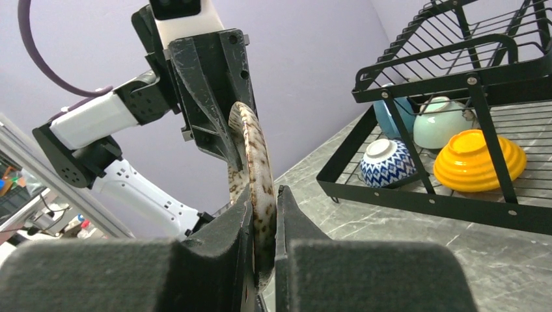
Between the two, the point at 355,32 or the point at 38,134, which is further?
the point at 355,32

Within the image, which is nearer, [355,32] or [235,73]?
[235,73]

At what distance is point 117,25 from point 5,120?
0.351 metres

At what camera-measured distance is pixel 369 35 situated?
2.926 ft

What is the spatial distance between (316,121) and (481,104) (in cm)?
64.5

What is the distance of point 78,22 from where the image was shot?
675 mm

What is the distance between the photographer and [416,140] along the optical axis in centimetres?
57.8

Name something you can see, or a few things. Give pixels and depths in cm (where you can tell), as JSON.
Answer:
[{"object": "blue mug", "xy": [407, 117]}, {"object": "plate", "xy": [254, 156], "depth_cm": 12.7}, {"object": "zigzag bowl", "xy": [385, 162], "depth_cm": 52.4}, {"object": "rack", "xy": [416, 195], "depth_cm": 42.9}]

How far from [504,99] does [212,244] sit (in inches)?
25.07

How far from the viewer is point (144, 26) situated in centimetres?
31.6

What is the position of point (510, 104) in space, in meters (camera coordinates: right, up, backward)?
(0.431, 0.094, -0.525)

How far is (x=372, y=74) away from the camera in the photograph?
369 millimetres

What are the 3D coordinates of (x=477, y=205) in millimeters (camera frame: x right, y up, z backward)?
(257, -66, -365)

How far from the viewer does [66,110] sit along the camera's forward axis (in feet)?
1.470

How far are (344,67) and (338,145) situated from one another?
26.3cm

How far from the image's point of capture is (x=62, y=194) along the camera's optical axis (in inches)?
28.21

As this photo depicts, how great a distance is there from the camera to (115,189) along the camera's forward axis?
0.511 meters
